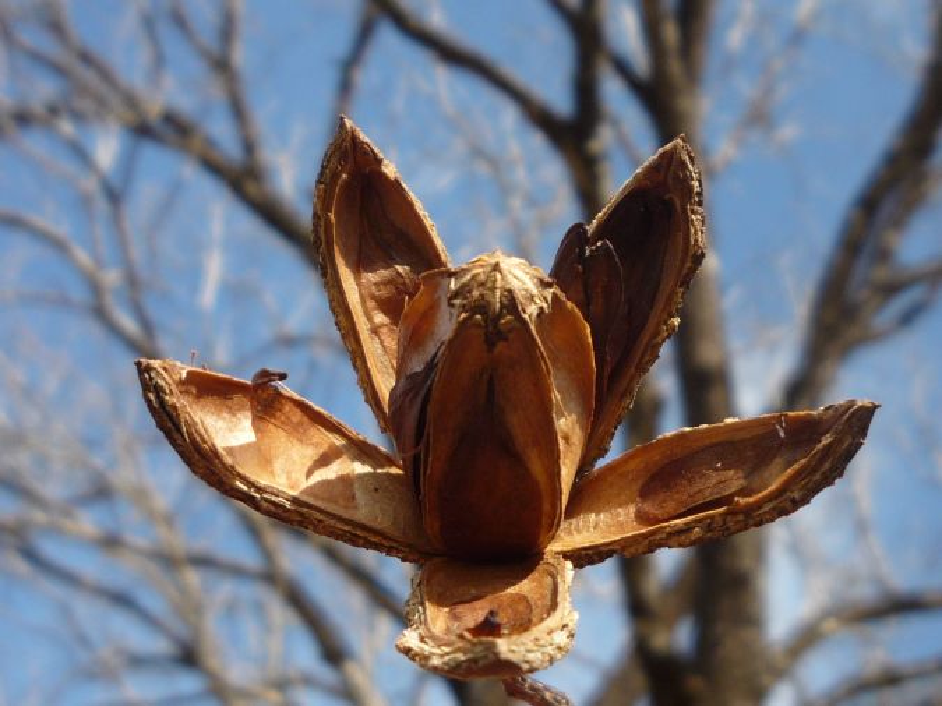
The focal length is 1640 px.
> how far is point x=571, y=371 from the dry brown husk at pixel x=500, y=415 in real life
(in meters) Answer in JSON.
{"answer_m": 0.006}
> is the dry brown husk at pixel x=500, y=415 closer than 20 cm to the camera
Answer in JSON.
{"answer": true}
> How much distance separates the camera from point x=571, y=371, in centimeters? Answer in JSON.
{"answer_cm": 9.4}
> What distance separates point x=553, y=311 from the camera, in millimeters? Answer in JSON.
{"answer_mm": 91}
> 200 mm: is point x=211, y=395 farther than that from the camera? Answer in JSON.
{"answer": false}
